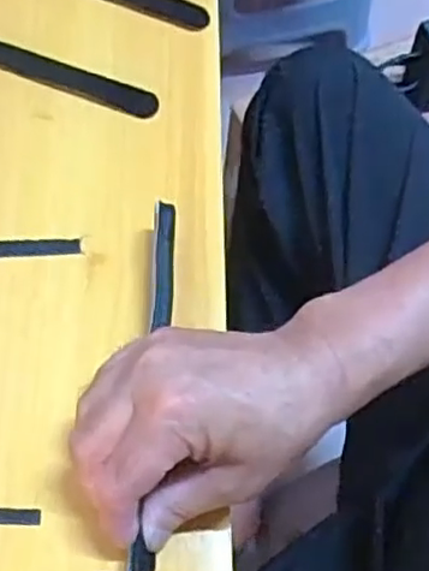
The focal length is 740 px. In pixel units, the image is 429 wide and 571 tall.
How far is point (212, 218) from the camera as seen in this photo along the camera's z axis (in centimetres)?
45.8

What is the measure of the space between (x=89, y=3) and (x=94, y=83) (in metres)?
0.068

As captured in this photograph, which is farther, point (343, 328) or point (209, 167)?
point (209, 167)

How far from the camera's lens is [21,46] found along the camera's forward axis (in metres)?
0.500

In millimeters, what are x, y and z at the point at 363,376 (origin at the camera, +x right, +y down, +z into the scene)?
(66, 41, 331)

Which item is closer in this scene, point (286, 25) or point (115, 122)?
point (115, 122)

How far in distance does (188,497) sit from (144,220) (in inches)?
7.06

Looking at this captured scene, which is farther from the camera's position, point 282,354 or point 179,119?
point 179,119

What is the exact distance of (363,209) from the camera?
615mm

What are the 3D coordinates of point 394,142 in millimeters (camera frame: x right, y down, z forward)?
(137, -106, 602)

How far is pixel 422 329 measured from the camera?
0.338 meters

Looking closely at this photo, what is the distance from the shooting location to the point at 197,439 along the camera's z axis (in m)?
0.304

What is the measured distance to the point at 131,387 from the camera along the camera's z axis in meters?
0.315

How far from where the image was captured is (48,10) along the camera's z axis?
523 mm

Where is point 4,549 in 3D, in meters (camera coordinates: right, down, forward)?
(-0.103, 0.129, 0.342)

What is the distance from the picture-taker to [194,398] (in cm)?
30.3

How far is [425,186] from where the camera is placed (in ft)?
1.989

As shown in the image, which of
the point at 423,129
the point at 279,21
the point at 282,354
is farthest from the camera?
the point at 279,21

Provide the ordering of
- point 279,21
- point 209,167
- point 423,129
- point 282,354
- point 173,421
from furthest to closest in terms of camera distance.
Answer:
point 279,21
point 423,129
point 209,167
point 282,354
point 173,421

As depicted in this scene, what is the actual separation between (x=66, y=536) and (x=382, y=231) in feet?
1.235

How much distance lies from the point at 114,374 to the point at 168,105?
20.8cm

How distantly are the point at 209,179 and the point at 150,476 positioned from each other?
215 millimetres
